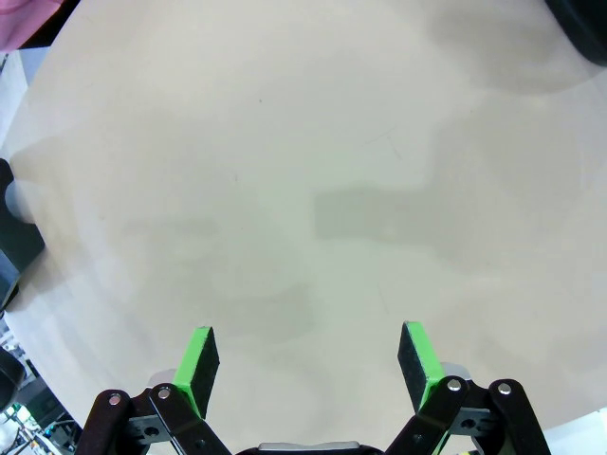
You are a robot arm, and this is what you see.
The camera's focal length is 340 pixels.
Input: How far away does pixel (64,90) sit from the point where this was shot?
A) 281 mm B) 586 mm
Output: A) 281 mm
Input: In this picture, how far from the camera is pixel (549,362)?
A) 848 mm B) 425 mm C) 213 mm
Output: C) 213 mm
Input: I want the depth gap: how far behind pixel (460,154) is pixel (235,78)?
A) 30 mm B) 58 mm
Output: A) 30 mm
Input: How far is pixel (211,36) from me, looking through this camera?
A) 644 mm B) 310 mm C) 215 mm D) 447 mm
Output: C) 215 mm
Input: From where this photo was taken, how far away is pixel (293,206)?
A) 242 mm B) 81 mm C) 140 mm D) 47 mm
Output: A) 242 mm
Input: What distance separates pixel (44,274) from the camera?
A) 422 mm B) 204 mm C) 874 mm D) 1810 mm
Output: A) 422 mm
